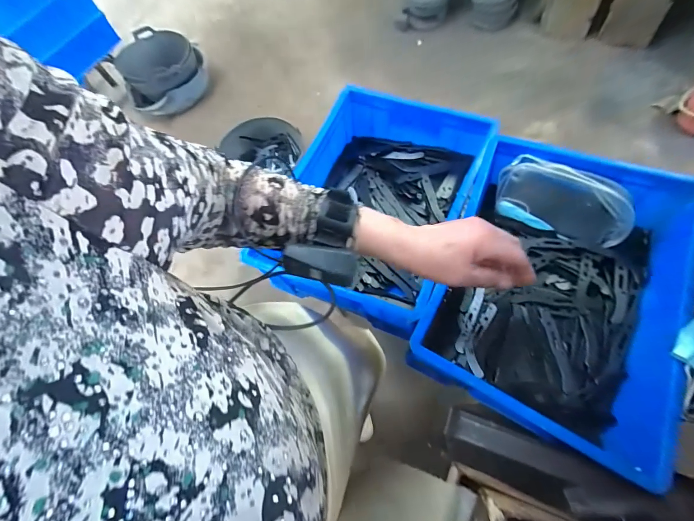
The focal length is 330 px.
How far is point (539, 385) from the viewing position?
1.561 feet

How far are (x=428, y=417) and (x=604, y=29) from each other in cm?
190.7

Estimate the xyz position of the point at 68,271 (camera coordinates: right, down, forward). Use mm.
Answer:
(-100, 4, 119)

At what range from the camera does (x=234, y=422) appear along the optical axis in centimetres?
15.1

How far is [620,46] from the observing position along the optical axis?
1.544 meters

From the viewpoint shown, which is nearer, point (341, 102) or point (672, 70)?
point (341, 102)

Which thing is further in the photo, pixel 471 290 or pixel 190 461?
pixel 471 290

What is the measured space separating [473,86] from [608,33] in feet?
2.049

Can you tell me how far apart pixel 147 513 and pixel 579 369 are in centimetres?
55.9

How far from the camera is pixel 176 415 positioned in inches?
5.35

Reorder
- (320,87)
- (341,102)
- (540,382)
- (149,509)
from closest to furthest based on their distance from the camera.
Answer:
(149,509) → (540,382) → (341,102) → (320,87)

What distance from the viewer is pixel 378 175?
2.267 ft

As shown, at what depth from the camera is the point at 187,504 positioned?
13.0 centimetres

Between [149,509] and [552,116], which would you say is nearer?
[149,509]

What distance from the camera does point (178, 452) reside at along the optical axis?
0.132 metres

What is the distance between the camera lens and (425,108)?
628 mm

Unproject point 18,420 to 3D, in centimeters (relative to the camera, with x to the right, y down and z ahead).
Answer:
(-9.9, 4.8, 9.9)

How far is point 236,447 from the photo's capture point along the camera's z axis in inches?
5.77

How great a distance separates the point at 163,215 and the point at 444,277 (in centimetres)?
24.2

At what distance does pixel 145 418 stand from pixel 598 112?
6.899ft

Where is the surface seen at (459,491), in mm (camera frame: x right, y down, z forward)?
(137, 281, 402)

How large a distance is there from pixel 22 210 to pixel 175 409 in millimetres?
91

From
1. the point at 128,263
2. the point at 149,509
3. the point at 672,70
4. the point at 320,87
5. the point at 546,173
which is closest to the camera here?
the point at 149,509
